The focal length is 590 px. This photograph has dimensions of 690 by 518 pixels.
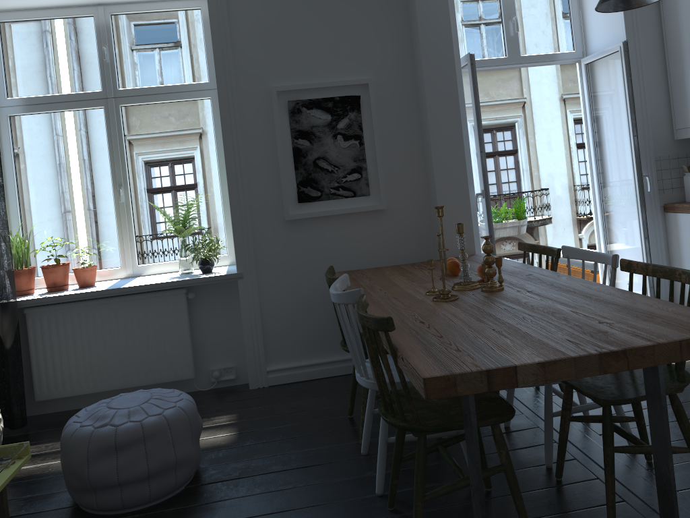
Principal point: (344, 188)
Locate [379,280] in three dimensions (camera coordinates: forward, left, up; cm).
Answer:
(330, -19, -51)

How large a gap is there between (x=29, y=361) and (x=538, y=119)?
11.3 metres

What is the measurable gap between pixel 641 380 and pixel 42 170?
3924mm

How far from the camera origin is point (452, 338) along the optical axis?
6.41 feet

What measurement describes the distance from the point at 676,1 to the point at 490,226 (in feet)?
6.75

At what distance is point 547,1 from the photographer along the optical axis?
82.7 ft

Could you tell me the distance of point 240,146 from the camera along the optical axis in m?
3.90

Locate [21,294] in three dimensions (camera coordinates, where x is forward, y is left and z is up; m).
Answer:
(3.90, 2.13, -0.70)

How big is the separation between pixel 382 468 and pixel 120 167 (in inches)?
113

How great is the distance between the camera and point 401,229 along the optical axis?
406cm

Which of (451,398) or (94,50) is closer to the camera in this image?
(451,398)

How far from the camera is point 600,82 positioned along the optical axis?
1589 centimetres

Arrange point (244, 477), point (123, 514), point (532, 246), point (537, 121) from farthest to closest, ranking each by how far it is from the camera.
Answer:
1. point (537, 121)
2. point (532, 246)
3. point (244, 477)
4. point (123, 514)

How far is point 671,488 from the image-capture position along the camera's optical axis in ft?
5.87

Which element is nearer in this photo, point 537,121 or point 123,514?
point 123,514

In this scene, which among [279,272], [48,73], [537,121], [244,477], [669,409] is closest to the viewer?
[244,477]

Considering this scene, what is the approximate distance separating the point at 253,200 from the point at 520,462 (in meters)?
2.23

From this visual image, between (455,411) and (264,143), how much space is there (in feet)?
7.77

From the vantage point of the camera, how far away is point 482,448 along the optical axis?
7.55 feet

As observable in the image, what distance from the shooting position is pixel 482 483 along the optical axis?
171 centimetres

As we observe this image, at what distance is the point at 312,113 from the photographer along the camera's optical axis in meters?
3.99

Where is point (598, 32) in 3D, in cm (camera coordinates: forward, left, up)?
(458, -196, 120)

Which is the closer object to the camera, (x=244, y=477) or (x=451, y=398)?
(x=451, y=398)
